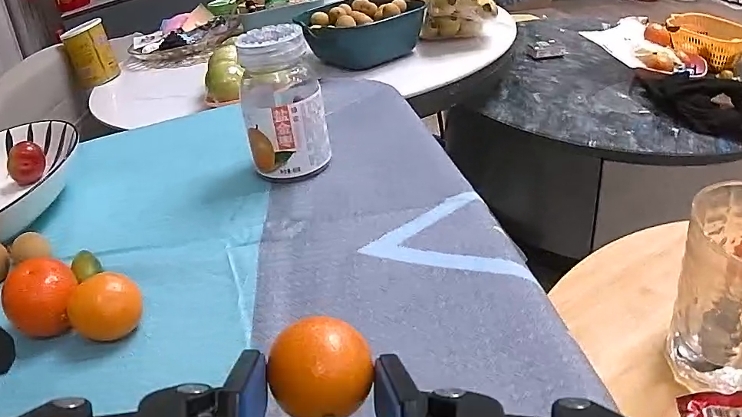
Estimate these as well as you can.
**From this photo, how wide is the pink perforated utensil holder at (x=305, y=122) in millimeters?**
Pink perforated utensil holder not visible

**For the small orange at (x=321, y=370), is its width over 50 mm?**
No

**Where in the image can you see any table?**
(x=390, y=255)

